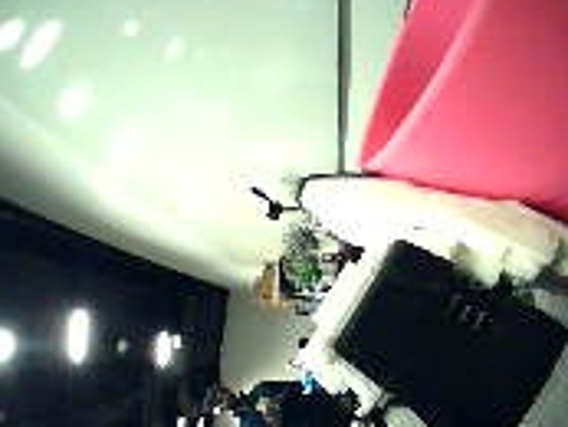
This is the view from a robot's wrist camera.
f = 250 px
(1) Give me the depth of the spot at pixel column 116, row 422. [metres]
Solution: 2.393
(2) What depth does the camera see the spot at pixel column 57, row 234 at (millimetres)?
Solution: 2492
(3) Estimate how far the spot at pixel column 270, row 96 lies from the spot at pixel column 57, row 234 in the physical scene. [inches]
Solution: 130.1
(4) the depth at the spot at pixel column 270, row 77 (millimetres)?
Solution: 766
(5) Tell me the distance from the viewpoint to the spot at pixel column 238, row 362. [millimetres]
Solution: 5824
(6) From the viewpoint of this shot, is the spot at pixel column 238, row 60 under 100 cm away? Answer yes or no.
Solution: Yes
